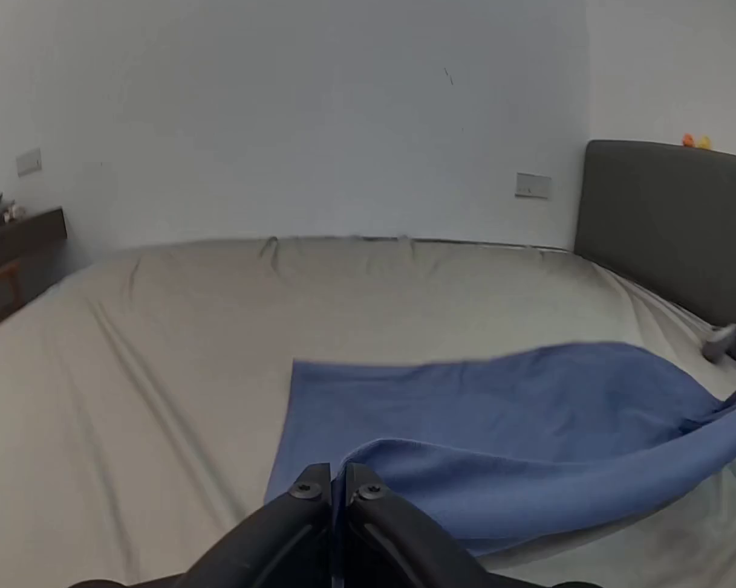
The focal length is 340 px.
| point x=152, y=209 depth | 45 in |
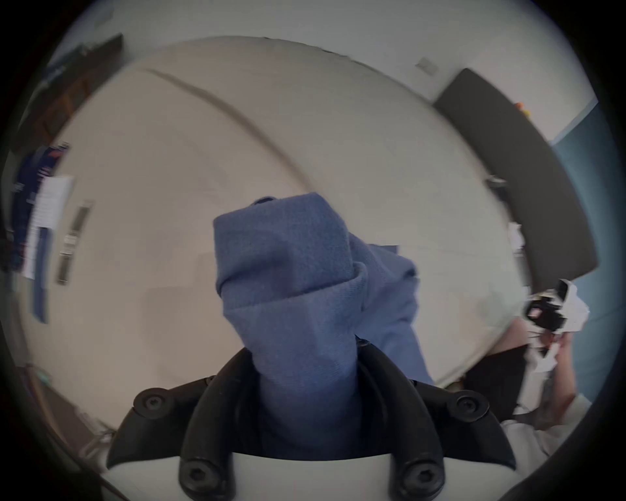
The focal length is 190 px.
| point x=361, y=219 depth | 10 in |
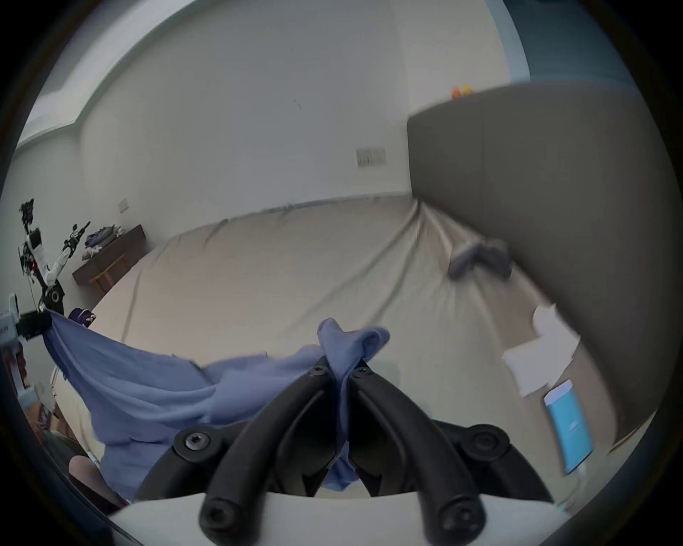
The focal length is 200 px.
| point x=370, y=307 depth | 17 in |
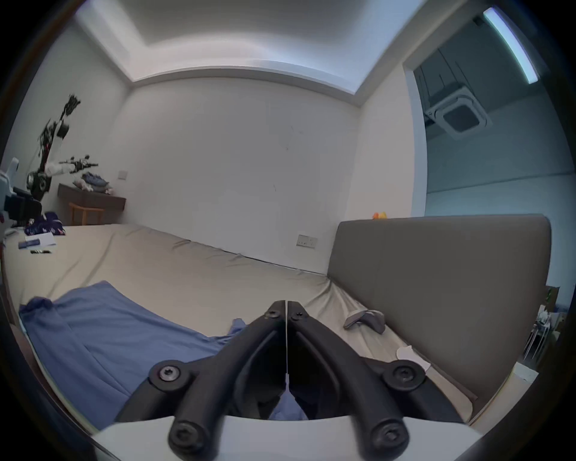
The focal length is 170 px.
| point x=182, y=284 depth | 24 in |
